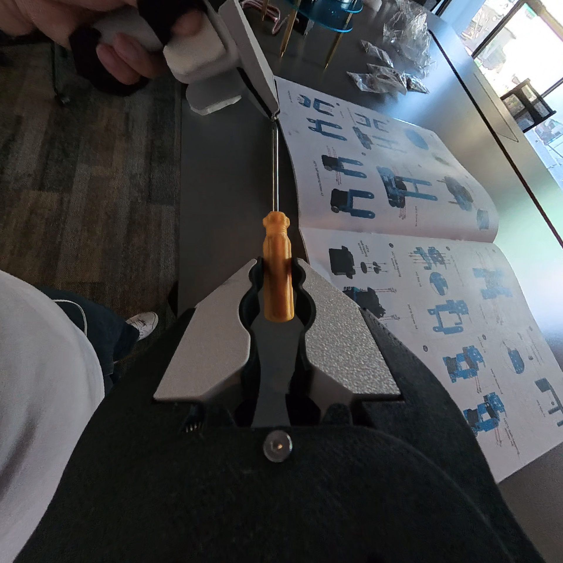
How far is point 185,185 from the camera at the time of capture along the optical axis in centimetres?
17.5

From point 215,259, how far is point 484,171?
0.473 m

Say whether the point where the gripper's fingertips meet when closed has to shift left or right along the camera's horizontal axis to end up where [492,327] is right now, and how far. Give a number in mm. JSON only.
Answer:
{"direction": "right", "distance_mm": 216}

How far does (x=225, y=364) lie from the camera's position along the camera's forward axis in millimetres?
72

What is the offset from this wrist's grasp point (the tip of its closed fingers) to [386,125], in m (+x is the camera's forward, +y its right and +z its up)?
(0.171, 0.146, 0.202)

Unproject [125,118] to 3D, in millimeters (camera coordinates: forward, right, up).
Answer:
(1566, -1037, 1082)

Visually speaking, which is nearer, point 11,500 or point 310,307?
point 310,307

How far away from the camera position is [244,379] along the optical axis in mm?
70

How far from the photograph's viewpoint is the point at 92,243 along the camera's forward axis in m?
1.212

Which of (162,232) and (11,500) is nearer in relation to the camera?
(11,500)

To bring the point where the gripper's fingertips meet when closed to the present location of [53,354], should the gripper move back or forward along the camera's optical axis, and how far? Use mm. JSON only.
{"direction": "forward", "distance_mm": 49}

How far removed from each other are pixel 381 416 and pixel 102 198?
1695 mm

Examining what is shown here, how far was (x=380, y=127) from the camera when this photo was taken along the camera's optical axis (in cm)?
31.5

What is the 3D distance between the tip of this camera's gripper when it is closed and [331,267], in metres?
0.057

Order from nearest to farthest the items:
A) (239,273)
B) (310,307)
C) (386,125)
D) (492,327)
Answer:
(310,307) < (239,273) < (492,327) < (386,125)

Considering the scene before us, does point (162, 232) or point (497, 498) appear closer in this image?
point (497, 498)

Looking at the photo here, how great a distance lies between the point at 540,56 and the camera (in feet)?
8.825

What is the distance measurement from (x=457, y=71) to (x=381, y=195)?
2.015 feet

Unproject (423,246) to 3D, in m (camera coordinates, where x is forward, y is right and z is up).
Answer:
(0.247, 0.148, 0.037)

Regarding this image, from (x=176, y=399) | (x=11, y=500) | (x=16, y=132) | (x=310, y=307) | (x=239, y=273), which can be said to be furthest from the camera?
(x=16, y=132)

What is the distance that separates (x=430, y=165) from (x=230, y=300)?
332mm

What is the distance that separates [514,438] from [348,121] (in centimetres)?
35.6

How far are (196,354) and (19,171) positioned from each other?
1.851 meters

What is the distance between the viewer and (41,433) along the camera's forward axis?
6.76 inches

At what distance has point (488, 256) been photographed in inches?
11.27

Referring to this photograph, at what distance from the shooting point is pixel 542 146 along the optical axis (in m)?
2.683

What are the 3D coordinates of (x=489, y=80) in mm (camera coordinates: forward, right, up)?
(3158, 2785, 2687)
